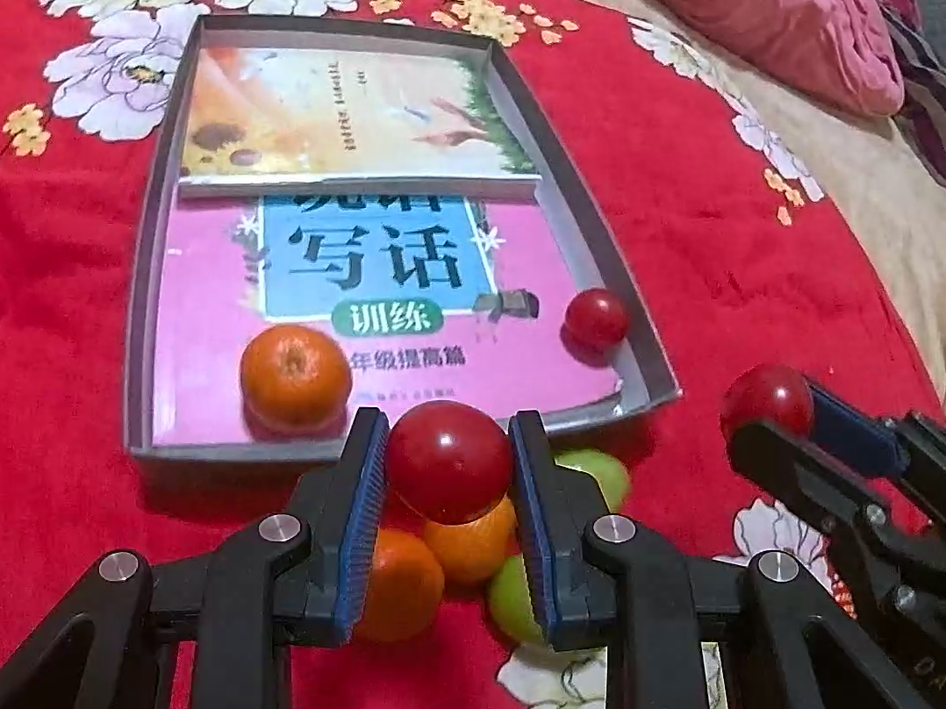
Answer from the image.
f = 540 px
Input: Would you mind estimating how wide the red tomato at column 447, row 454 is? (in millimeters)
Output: 27 millimeters
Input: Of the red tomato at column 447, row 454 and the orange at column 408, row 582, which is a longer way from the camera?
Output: the orange
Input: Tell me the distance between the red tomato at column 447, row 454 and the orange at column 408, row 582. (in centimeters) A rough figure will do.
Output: 9 centimeters
